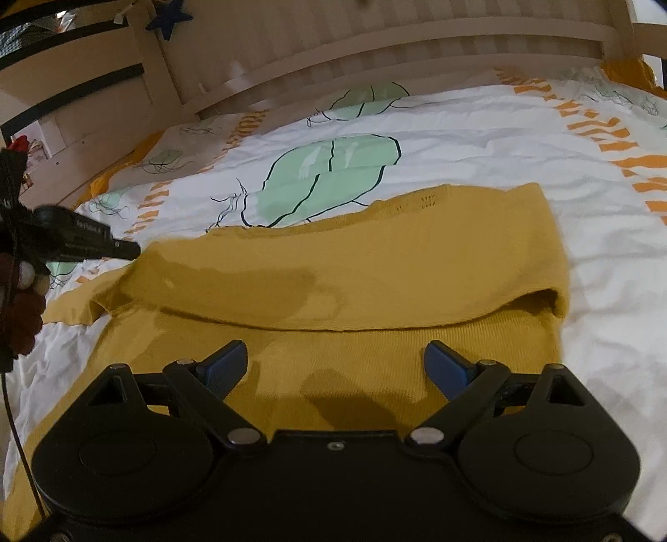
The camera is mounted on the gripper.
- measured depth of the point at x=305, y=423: 136 mm
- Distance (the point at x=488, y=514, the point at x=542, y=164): 325 mm
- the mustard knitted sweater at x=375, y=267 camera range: 208 mm
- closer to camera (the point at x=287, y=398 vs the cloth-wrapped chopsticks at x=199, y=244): Not in this picture
